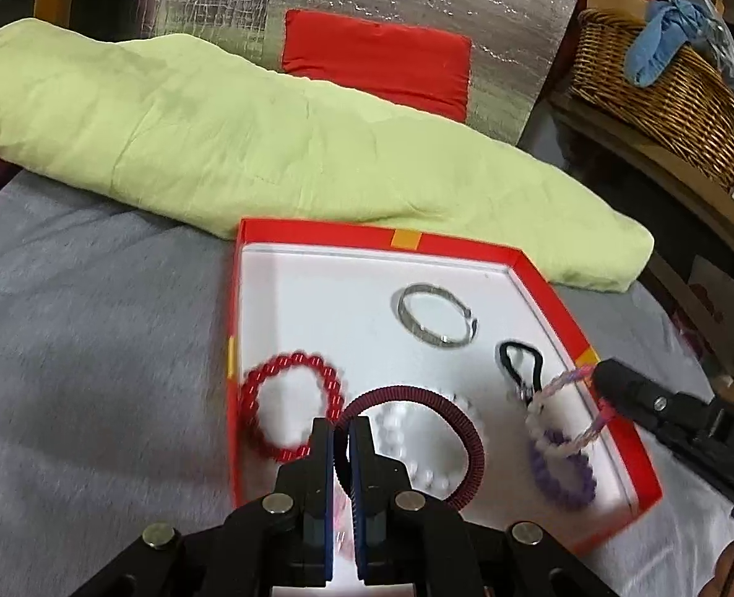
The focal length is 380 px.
How far off is the spot at pixel (634, 312) from whoever took this picture, in centimeters? Roughly is fine. Answer: about 46 cm
How far off is the spot at pixel (447, 190) from whoever took this picture, in centimeters? Roughly is fine. Answer: about 36 cm
How far off is the spot at pixel (371, 381) from whoever took this picture, in centimeters? Roughly is fine. Answer: about 22 cm
How far off is the spot at pixel (164, 428) from whoever took this picture, in centimeters? Roughly is fine. Answer: about 17 cm
How far off is the spot at pixel (159, 454) from whoever took this picture, in centimeters? Roughly is fine. Answer: about 15 cm
How far off is the spot at pixel (328, 270) from whoever took this picture, in centimeters? Roughly is fine. Answer: about 29 cm
